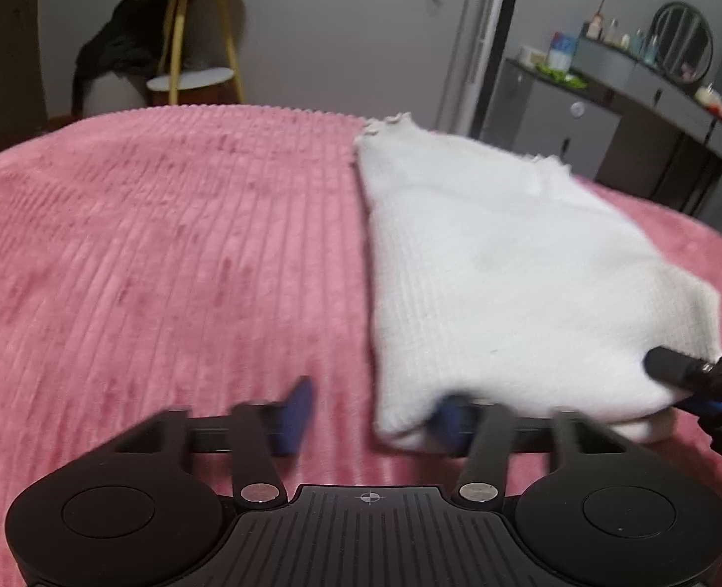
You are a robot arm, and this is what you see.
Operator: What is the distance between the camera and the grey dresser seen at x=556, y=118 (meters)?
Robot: 1.077
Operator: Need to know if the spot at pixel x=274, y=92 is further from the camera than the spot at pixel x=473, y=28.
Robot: Yes.
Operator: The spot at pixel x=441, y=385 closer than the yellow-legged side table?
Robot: Yes.
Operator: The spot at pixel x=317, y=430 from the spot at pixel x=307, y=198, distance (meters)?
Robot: 0.175
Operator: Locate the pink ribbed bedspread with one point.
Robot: x=169, y=266
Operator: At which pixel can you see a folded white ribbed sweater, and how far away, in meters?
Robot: x=507, y=276, 0.175 m
